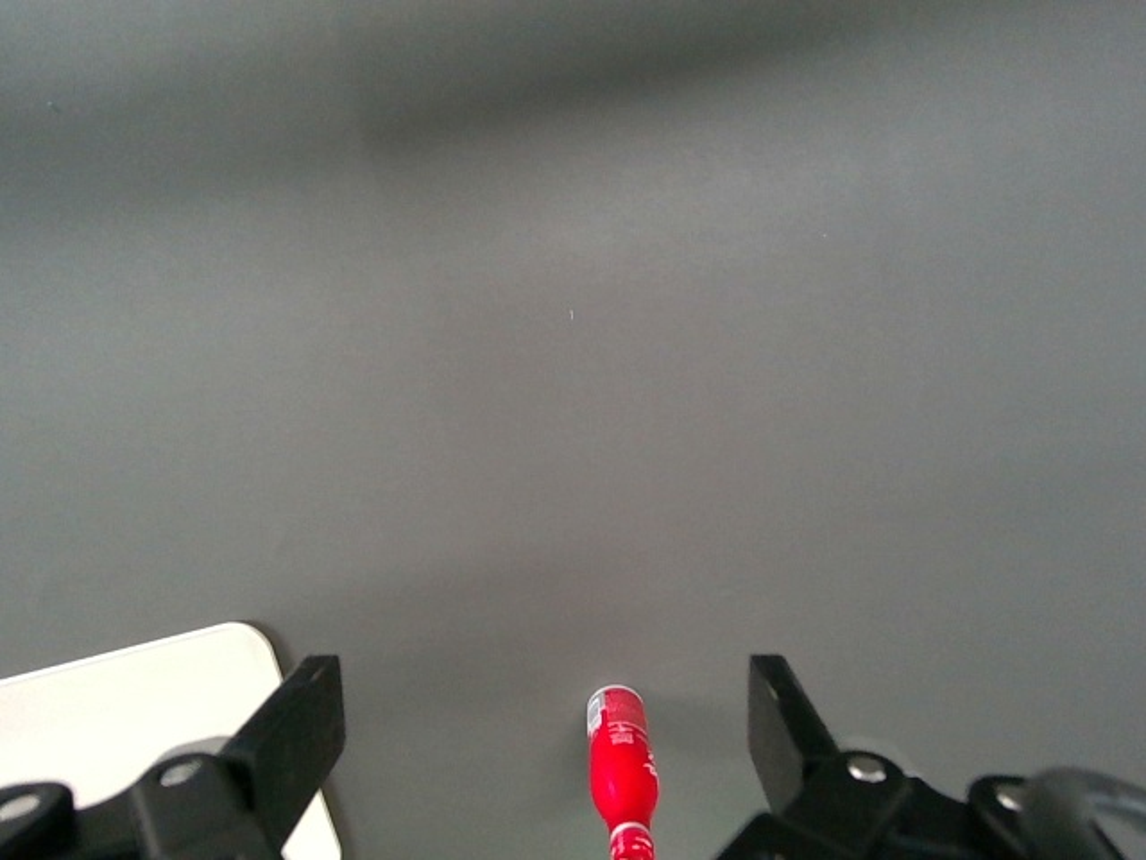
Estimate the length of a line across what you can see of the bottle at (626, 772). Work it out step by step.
True span: about 5.1 cm
Edge pixels: (590, 776), (656, 770)
Span in pixels = sqrt((656 - 590)^2 + (776 - 770)^2) = 66 px
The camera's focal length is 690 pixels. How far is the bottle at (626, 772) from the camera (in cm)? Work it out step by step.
Distance from the camera = focal length * true span / span in pixels = 690 * 5.1 / 66 = 53.3 cm
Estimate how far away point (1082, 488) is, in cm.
59.5
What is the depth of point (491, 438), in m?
0.583
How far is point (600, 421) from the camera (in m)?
0.583
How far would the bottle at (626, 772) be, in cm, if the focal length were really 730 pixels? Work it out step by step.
Distance from the camera = focal length * true span / span in pixels = 730 * 5.1 / 66 = 56.4 cm
